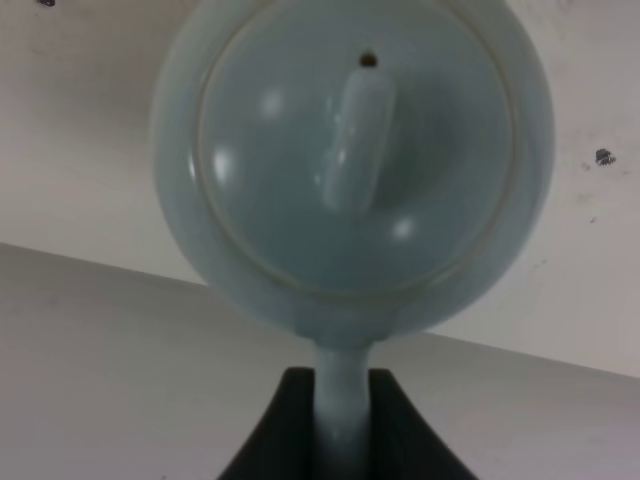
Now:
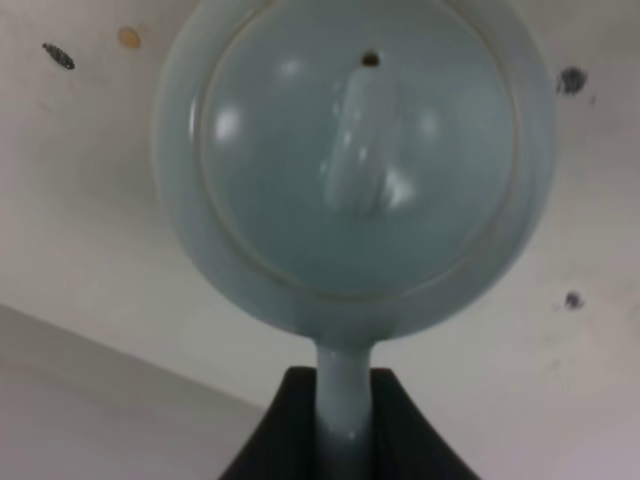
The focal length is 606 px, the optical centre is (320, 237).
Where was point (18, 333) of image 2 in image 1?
[67, 282]
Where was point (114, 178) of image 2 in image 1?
[124, 120]
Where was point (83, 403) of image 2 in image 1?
[141, 337]
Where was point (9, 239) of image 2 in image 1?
[37, 195]
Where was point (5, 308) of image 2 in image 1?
[49, 261]
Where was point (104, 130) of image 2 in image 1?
[104, 73]
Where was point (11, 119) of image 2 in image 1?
[11, 77]
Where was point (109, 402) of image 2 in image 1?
[165, 333]
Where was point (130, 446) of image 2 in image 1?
[192, 370]
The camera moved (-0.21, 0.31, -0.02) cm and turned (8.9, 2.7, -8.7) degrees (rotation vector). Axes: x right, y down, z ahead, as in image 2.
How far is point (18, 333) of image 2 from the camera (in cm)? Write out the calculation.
Same point in image 1: (67, 282)
Lens distortion: small
Corrected for the turn = (67, 282) rotated by (-8.9, -2.7, 8.7) degrees = (16, 337)
Parallax in y = 337 - 333 = 4 px, too small to triangulate
Depth ≈ 40.2 cm
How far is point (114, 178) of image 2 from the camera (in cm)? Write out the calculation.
Same point in image 1: (124, 120)
Lens distortion: small
Corrected for the turn = (124, 120) rotated by (-8.9, -2.7, 8.7) degrees = (109, 184)
Parallax in y = 184 - 178 = 6 px, too small to triangulate
Depth ≈ 29.0 cm
